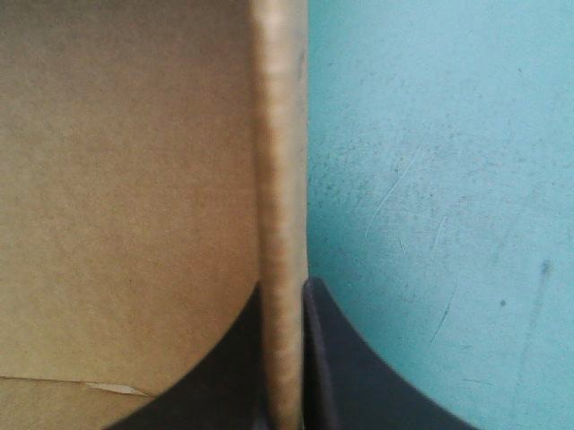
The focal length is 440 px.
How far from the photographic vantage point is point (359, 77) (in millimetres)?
360

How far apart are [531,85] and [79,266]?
1.065ft

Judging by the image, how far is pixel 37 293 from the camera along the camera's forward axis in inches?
7.32

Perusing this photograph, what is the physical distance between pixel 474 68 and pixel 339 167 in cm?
12.7

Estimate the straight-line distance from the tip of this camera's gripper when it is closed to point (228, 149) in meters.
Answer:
0.065

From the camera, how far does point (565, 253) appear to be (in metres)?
0.305

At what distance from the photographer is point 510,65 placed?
0.337 metres

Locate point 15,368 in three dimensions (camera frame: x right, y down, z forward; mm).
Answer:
(-119, 77, 198)

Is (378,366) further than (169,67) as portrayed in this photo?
No

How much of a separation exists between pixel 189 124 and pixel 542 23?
1.012 ft

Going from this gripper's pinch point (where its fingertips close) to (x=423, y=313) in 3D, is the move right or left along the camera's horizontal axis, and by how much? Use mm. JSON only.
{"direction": "right", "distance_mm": 96}

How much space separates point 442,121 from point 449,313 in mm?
142

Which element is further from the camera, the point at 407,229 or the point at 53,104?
the point at 407,229

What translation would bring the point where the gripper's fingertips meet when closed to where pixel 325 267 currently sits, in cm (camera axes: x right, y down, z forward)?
(2.8, 2.3, 21.2)

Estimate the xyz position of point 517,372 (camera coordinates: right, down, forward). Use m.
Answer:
(0.153, 0.118, 0.295)

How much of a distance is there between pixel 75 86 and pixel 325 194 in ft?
0.713

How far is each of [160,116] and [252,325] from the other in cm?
9.6

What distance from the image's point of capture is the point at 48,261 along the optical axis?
0.594ft

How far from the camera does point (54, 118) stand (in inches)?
6.51

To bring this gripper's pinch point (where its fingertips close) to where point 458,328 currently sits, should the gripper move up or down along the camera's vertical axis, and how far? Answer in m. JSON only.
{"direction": "down", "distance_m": 0.061}

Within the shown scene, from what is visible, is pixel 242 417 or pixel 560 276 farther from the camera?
pixel 560 276

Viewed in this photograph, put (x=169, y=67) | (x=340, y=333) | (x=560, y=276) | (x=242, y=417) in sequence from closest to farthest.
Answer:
(x=242, y=417), (x=340, y=333), (x=169, y=67), (x=560, y=276)

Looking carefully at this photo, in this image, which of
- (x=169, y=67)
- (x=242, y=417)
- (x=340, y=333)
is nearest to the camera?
(x=242, y=417)

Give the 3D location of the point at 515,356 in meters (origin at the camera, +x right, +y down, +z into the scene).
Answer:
(0.153, 0.108, 0.298)

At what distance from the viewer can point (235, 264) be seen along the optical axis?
0.170m

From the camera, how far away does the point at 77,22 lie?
0.156 m

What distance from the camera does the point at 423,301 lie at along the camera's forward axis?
31.6cm
